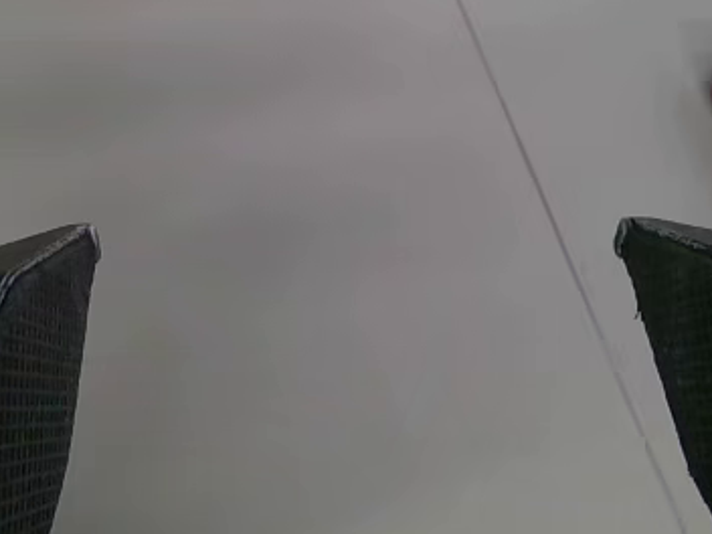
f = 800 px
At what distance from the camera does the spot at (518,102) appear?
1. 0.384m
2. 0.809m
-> 1. 0.384m
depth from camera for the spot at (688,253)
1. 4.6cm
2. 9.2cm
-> 2. 9.2cm
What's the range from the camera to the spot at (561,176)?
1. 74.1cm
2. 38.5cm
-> 2. 38.5cm
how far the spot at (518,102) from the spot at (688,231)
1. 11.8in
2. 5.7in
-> 1. 11.8in
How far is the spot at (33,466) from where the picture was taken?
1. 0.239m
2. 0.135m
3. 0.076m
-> 3. 0.076m
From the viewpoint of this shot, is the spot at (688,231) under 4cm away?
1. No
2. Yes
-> 1. No
